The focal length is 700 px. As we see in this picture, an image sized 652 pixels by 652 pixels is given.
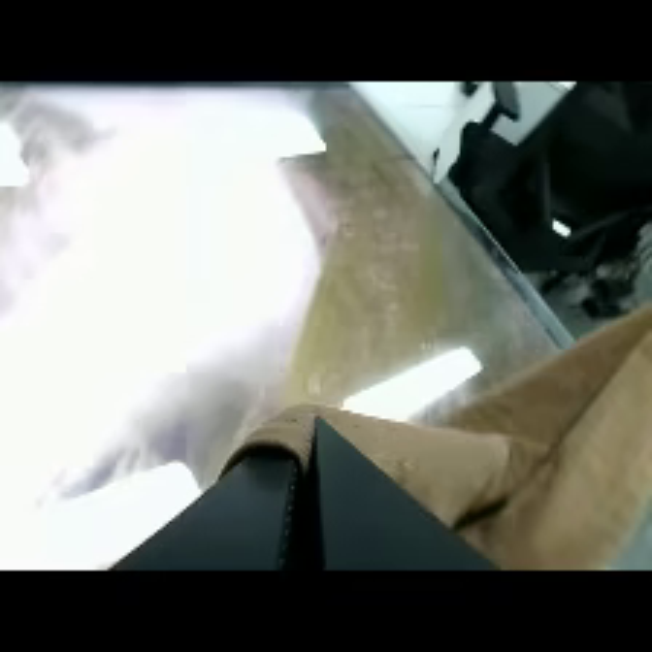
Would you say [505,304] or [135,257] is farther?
[505,304]

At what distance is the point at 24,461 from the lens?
2.050 feet

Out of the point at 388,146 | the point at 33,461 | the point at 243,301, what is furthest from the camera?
the point at 388,146

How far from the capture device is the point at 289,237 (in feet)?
3.25

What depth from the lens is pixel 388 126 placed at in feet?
4.31

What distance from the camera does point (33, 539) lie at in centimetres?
59.3

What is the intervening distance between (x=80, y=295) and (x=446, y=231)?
2.207ft

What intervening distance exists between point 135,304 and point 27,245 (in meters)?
0.13

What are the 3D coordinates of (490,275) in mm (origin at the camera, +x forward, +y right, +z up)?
(1191, 317, 106)

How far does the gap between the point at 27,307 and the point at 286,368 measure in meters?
0.30

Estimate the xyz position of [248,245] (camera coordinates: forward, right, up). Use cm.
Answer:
(93.7, -7.4, 12.3)

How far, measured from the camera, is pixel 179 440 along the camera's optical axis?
0.72 metres

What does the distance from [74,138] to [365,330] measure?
1.494 ft

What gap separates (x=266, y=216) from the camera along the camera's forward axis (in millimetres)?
990

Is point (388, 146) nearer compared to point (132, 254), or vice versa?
point (132, 254)

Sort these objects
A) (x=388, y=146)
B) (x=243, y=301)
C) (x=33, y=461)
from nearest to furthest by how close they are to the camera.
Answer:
(x=33, y=461), (x=243, y=301), (x=388, y=146)

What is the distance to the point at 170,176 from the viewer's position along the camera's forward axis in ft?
3.10

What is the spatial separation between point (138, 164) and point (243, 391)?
35.3 cm

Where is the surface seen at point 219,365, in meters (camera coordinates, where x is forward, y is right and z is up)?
(0.797, -0.096, -0.032)

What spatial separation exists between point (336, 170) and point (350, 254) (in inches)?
7.39

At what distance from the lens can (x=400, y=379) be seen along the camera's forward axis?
0.93 m

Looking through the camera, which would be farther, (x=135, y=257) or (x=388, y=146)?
(x=388, y=146)

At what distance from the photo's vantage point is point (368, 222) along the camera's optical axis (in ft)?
3.62
